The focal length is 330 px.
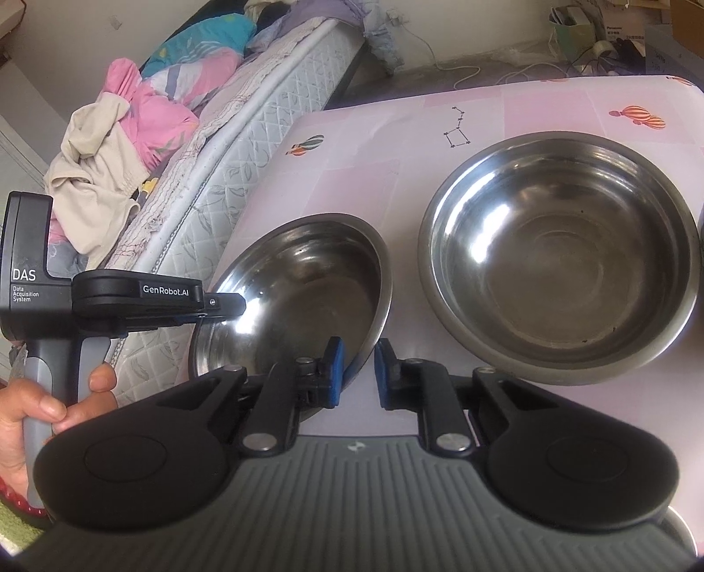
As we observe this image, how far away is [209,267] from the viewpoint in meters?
0.62

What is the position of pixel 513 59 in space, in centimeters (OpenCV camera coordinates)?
(67.8, -90.9, 109.1)

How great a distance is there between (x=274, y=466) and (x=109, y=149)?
2.938 feet

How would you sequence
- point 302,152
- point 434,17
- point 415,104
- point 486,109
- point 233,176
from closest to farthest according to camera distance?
1. point 486,109
2. point 415,104
3. point 302,152
4. point 233,176
5. point 434,17

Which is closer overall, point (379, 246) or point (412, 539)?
point (412, 539)

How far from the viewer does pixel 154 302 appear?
157mm

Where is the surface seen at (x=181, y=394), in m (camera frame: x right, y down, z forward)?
(-0.045, 0.032, 0.072)

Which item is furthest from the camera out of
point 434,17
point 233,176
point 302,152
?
point 434,17

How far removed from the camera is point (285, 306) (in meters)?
0.23

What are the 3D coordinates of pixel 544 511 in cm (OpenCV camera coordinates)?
(2.9, 3.7, 3.4)

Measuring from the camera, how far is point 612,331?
13.6 cm

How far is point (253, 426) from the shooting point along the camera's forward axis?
6.1 centimetres

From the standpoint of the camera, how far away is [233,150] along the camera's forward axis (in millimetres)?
668

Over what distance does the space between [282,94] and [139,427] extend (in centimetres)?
92.3

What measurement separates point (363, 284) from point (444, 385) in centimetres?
13.2

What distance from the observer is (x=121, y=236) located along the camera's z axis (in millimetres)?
558

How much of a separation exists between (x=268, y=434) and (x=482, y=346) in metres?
0.11

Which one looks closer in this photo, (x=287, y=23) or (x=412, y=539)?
(x=412, y=539)

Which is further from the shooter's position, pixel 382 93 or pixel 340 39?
pixel 382 93

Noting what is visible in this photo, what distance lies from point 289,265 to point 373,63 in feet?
5.06

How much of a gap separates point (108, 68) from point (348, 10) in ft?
2.89

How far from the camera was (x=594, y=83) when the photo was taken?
0.25 meters

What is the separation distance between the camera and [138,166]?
647 millimetres
